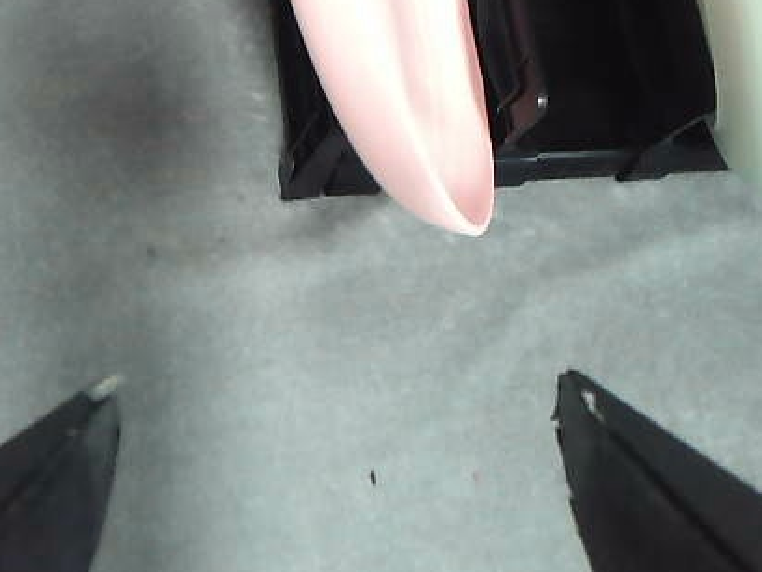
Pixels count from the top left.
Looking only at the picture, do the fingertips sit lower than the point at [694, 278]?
Yes.
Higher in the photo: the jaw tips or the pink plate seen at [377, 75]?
The pink plate seen at [377, 75].
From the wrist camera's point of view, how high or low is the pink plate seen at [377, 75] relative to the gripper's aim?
Up 1 in.
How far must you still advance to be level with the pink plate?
Approx. 4 in.
